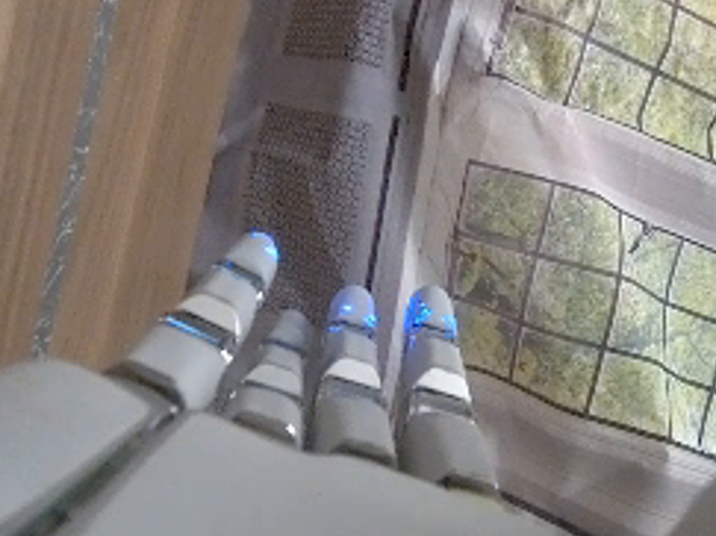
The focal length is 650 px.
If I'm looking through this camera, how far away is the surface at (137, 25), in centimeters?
around 35.9 cm

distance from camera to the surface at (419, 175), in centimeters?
around 54.4 cm

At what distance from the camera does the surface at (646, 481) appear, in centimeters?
around 50.4 cm

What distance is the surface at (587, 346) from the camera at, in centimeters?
around 50.9 cm

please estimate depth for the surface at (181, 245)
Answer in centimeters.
around 53.7 cm

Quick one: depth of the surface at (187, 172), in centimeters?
around 50.7 cm

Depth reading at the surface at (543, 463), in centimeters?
around 54.1 cm

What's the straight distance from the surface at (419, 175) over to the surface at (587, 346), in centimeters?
around 18.9 cm

